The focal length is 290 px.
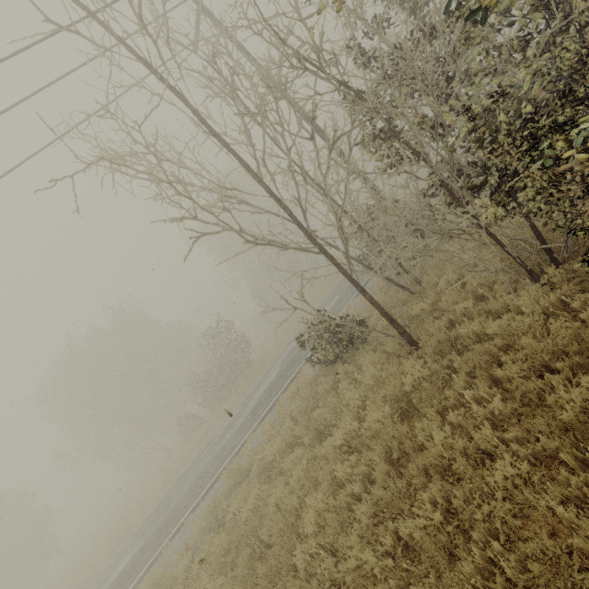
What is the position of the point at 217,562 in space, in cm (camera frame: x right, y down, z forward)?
(-175, 610, 669)

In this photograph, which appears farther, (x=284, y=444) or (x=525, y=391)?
(x=284, y=444)

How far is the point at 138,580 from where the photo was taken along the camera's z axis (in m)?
10.4

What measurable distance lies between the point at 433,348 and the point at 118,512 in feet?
109

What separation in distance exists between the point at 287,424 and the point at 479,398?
611 centimetres

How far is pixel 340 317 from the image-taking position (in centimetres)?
920

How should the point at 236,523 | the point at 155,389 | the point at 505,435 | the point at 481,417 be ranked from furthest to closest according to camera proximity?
the point at 155,389 → the point at 236,523 → the point at 481,417 → the point at 505,435

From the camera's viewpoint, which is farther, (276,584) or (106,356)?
(106,356)

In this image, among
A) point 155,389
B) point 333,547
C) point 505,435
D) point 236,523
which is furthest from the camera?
point 155,389

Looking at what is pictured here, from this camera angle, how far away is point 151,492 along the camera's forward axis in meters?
20.6

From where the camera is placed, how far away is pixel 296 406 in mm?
9703

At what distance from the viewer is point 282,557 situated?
16.2 feet

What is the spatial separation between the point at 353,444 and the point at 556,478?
375cm

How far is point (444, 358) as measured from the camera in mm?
6113

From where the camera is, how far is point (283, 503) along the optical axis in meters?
6.80

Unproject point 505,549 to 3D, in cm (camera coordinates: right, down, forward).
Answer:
(229, 276, 319)

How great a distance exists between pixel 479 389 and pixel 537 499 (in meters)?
1.47

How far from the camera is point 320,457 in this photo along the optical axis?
23.0 feet

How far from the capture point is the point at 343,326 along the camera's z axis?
30.4ft

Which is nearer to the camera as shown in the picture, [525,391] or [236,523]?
[525,391]

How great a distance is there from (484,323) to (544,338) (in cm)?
150

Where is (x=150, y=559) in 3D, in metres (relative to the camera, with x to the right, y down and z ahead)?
(-5.32, 9.77, 10.88)
